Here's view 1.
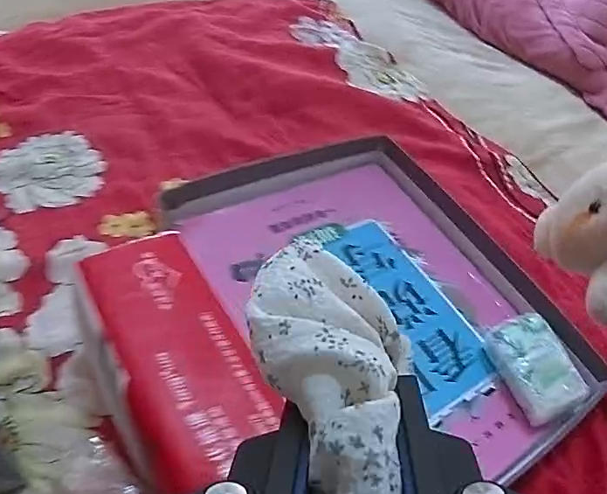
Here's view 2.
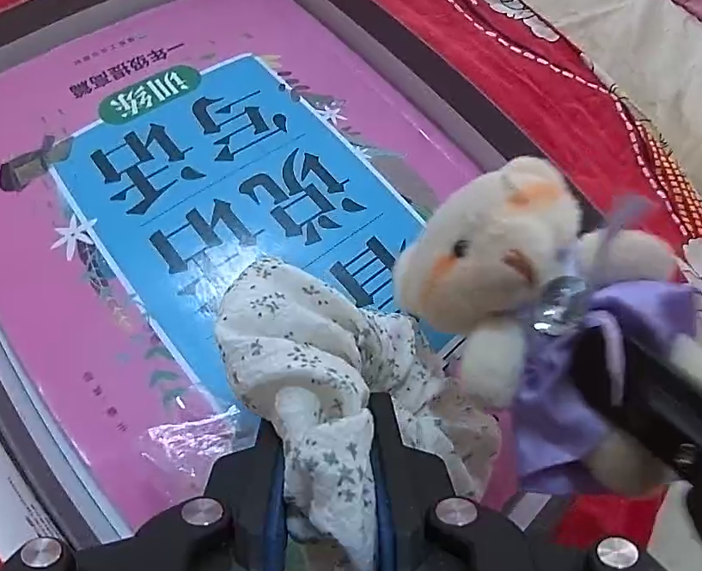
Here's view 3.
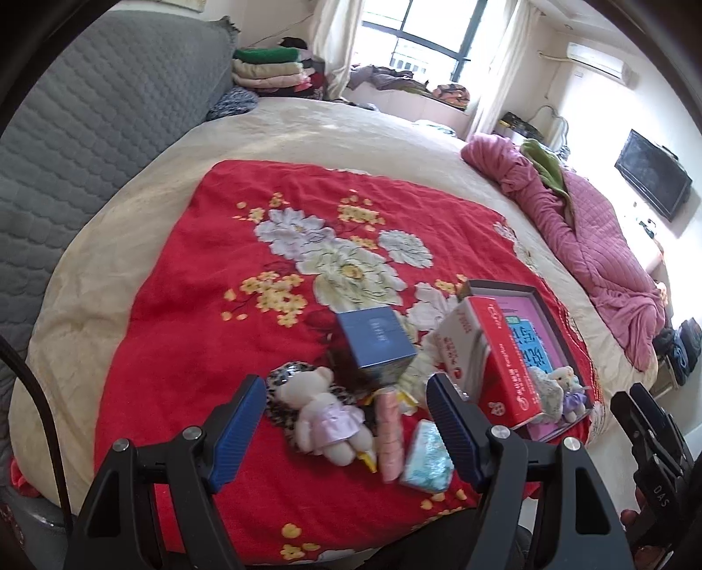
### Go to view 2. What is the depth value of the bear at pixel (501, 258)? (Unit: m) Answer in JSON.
{"estimate_m": 0.129}

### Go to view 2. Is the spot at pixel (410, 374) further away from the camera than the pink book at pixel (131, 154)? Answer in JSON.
{"estimate": false}

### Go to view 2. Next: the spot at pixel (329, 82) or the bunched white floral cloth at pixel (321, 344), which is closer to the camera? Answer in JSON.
{"estimate": "bunched white floral cloth at pixel (321, 344)"}

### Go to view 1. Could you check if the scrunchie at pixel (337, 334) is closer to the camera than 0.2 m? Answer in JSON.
{"estimate": true}

